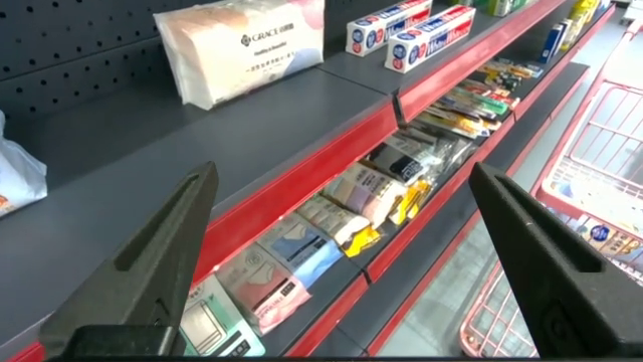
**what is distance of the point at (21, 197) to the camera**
12 inches

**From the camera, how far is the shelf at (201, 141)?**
15 inches

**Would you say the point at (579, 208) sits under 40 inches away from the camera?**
Yes

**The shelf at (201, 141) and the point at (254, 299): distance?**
15 inches

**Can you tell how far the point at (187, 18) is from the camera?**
15 inches

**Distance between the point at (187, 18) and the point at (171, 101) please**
5 inches

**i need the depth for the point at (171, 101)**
18 inches

